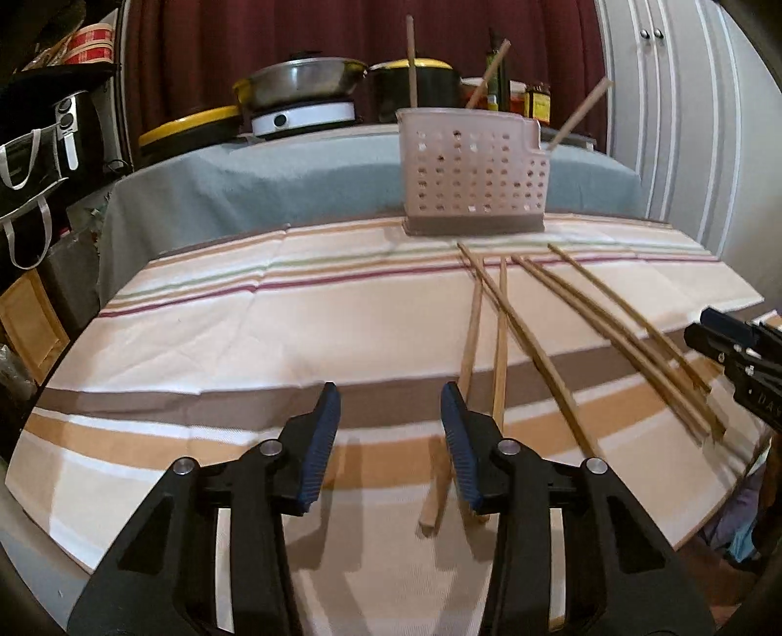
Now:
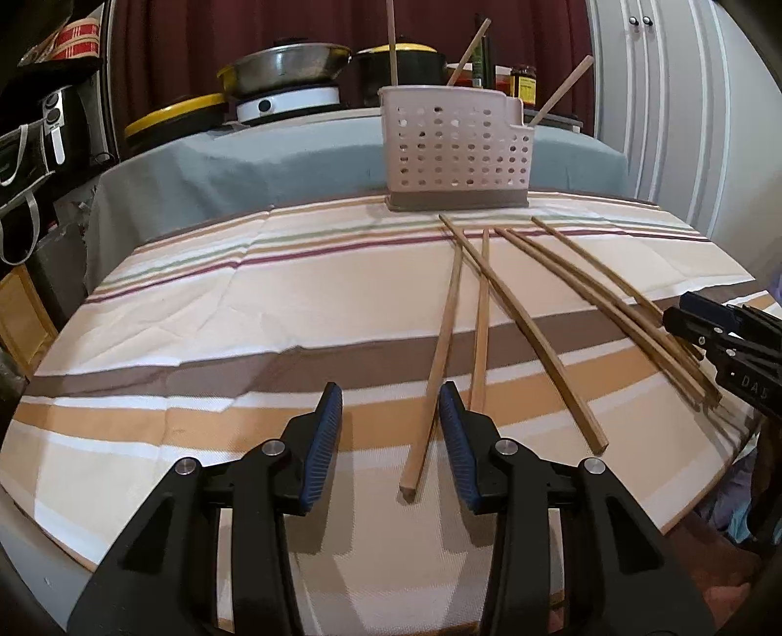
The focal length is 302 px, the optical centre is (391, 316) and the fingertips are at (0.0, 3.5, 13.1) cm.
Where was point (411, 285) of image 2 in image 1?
[431, 319]
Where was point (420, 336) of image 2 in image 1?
[440, 375]
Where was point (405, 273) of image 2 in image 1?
[425, 306]
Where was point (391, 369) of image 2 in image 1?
[410, 407]
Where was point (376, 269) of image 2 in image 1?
[396, 300]
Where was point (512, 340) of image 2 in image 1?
[529, 379]
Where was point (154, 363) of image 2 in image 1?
[173, 389]
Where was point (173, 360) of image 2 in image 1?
[193, 388]
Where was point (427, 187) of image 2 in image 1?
[445, 212]
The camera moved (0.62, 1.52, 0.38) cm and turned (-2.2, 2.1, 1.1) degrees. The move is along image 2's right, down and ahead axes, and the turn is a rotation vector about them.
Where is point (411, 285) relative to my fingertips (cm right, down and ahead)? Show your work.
In image 1: (431, 319)
Lens distortion: small
Without the rotation = (431, 319) rotated by (2.2, -2.1, -1.1) degrees = (420, 307)
Disparity in y = 307 - 285 = 22 px
Pixels from centre = 307 - 316 = -9 px
Depth = (focal length × move down - pixels from centre × move ahead) / disparity = (302 × 1.52 - (-9) × 0.38) / 22 = (459.04 - (-3.42)) / 22 = 462.46 / 22 = 21.0 cm
Right of the camera = (x - centre x) × depth / focal length = (411 - 391) × 21.0 / 302 = 1.4 cm
Down from the camera = (y - centre y) × depth / focal length = (285 - 316) × 21.0 / 302 = -2.2 cm
From the fingertips = (right, down, depth) - fingertips = (1.4, -2.2, 21.0) - (0.0, 3.5, 13.1) = (1.4, -5.7, 7.9) cm
Between the fingers? no
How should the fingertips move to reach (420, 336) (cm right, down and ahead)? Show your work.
In image 1: (440, 375)
Lens distortion: small
Without the rotation = (440, 375) rotated by (2.2, -2.1, -1.1) degrees = (429, 362)
Disparity in y = 362 - 336 = 26 px
Pixels from centre = 362 - 316 = 46 px
Depth = (focal length × move down - pixels from centre × move ahead) / disparity = (302 × 1.52 - 46 × 0.38) / 26 = (459.04 - 17.48) / 26 = 441.56 / 26 = 17.0 cm
Right of the camera = (x - centre x) × depth / focal length = (420 - 391) × 17.0 / 302 = 1.6 cm
Down from the camera = (y - centre y) × depth / focal length = (336 - 316) × 17.0 / 302 = 1.1 cm
From the fingertips = (right, down, depth) - fingertips = (1.6, 1.1, 17.0) - (0.0, 3.5, 13.1) = (1.6, -2.4, 3.9) cm
Between the fingers? no
